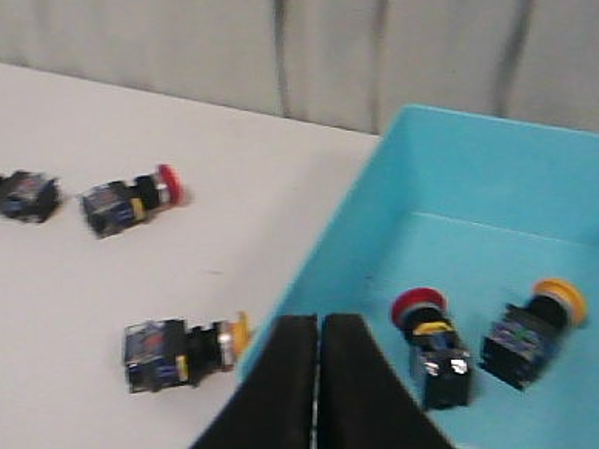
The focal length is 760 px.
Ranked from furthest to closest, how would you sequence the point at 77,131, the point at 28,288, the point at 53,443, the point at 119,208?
1. the point at 77,131
2. the point at 119,208
3. the point at 28,288
4. the point at 53,443

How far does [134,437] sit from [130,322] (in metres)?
0.103

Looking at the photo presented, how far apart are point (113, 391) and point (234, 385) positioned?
79 millimetres

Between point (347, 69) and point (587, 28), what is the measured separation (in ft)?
0.750

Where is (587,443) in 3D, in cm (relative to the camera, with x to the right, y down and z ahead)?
(17.7, 13.5, 47.4)

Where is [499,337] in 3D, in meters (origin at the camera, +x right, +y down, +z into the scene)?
(0.128, 0.072, 0.487)

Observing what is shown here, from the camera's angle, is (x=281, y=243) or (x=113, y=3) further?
(x=113, y=3)

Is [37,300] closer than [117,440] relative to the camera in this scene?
No

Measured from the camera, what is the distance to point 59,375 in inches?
20.51

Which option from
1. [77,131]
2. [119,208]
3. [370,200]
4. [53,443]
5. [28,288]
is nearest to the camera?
[53,443]

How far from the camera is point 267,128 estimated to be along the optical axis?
79.0 centimetres

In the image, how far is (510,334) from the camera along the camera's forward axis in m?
0.487

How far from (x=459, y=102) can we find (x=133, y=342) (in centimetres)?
38.2

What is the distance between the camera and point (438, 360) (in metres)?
0.463

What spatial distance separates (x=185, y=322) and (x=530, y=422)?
232 millimetres

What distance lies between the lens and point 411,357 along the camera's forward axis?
489 millimetres

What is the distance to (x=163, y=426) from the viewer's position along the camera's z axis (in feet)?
1.600

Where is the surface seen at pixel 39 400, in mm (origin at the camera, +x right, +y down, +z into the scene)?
(-168, 114, 504)

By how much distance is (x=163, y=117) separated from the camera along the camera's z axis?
809 mm

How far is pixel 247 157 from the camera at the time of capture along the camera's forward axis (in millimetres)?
745

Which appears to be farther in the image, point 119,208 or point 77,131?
point 77,131

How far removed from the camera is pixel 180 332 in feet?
1.662

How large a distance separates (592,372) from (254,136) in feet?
1.330
